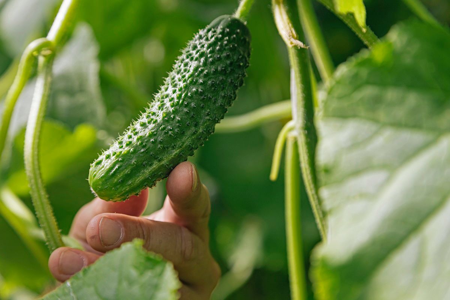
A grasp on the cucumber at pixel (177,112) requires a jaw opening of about 3.1 cm.
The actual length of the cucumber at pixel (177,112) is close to 10.0 cm.
